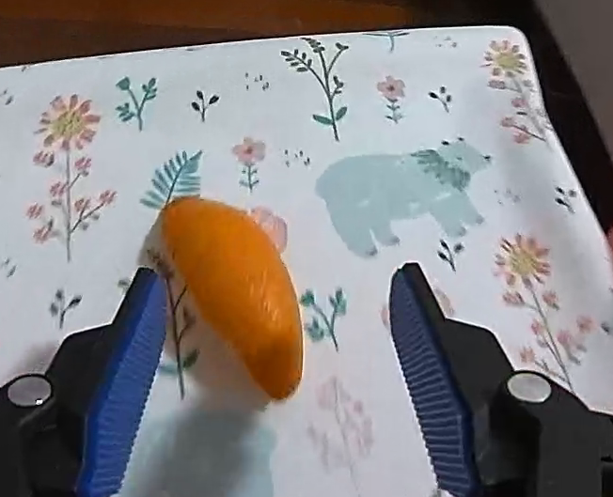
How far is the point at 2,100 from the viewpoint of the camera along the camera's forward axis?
0.18 m

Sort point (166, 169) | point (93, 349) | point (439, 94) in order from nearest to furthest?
point (93, 349) → point (166, 169) → point (439, 94)

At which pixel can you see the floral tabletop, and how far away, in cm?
[6, 344], 15.0 cm

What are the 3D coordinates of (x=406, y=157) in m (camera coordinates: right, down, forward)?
(0.036, -0.032, 0.204)

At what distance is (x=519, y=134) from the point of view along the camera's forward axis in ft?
0.69

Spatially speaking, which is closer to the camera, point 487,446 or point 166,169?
point 487,446

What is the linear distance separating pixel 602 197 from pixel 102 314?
83.1 cm

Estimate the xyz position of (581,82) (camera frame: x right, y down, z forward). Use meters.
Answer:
(0.438, -0.244, 0.816)

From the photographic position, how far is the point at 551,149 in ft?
0.68

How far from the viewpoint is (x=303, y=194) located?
190 millimetres

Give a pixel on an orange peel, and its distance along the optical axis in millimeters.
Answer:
(234, 298), 149 millimeters

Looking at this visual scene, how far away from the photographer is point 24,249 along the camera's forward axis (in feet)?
0.54

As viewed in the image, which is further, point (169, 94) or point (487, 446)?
point (169, 94)

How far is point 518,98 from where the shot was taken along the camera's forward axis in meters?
0.22

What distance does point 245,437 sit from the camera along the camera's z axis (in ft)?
0.50

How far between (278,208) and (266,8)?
0.88 metres

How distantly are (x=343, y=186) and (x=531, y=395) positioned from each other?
0.408 feet

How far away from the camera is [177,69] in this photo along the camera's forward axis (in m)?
0.20

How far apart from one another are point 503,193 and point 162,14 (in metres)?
0.89
